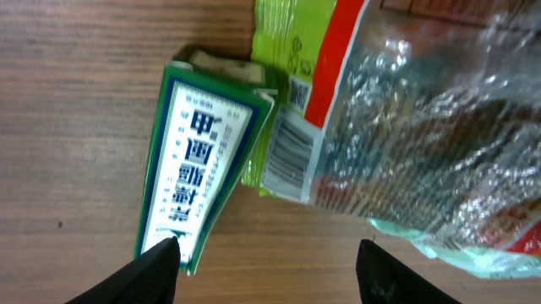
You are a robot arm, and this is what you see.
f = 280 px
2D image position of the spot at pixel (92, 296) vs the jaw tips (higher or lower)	lower
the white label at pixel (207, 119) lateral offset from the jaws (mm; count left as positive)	18
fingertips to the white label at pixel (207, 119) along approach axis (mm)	8
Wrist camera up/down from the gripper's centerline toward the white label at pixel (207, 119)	up
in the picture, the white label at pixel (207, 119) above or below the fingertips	above
